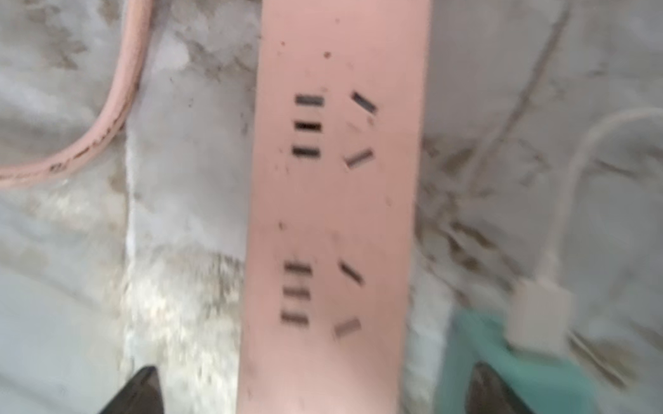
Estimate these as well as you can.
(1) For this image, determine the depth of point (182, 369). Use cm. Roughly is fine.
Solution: 15 cm
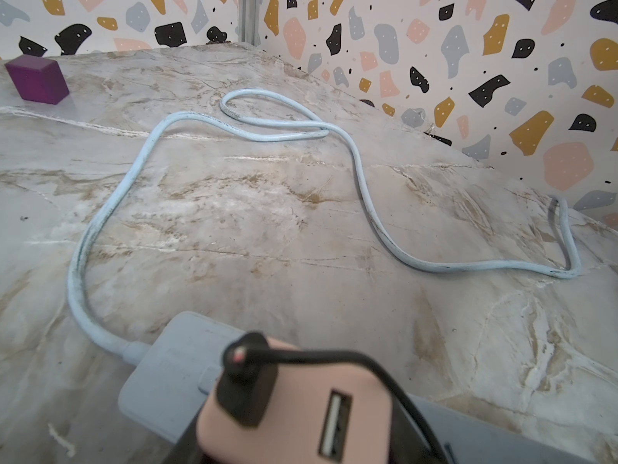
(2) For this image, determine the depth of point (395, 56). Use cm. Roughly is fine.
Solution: 45 cm
